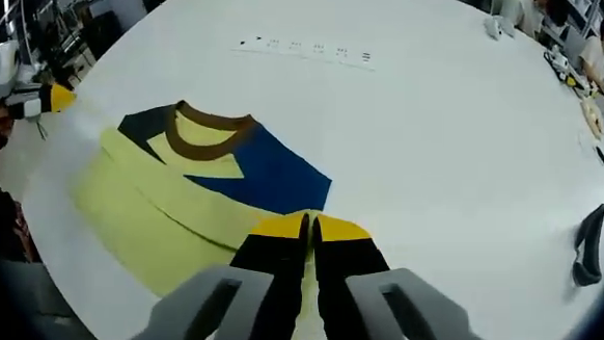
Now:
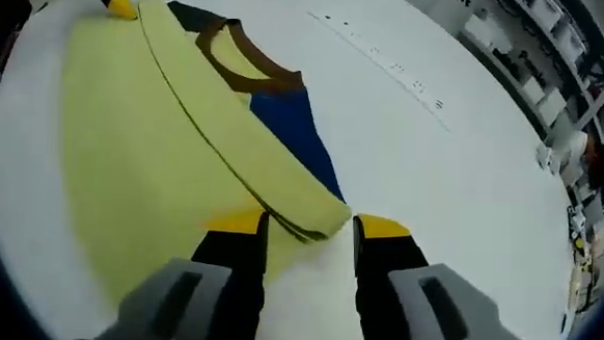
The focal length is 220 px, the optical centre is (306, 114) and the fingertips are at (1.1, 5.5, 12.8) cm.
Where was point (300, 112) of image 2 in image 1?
[267, 143]
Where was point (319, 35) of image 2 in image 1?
[245, 65]
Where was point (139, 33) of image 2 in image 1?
[120, 174]
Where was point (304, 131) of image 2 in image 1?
[278, 154]
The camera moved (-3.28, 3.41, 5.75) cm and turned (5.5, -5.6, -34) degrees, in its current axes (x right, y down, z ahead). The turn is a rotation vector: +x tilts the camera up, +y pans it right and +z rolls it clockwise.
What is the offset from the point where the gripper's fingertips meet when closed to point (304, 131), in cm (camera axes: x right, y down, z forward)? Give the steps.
Same point in image 1: (278, 154)
Lens distortion: small
Corrected for the turn = (278, 154) rotated by (-5.5, 5.6, 34) degrees = (274, 158)
Parallax in x = 274 - 304 = -30 px
Pixels from centre = 274 - 306 = -32 px
Depth = (focal length * move right - pixels from centre * move ahead) / parallax = (220 * (-3.28) - (-32) * 5.75) / (-30) = (-721.6 - (-184)) / (-30) = -537.6 / (-30) = 17.9 cm
Right of the camera = (x - centre x) * depth / focal length = (304 - 306) * 17.9 / 220 = -0.2 cm
Down from the camera = (y - centre y) * depth / focal length = (131 - 114) * 17.9 / 220 = 1.4 cm
From the fingertips = (right, down, depth) - fingertips = (-0.2, 1.4, 17.9) - (1.1, 5.5, 12.8) = (-1.3, -4.1, 5.1) cm
Between the fingers? no
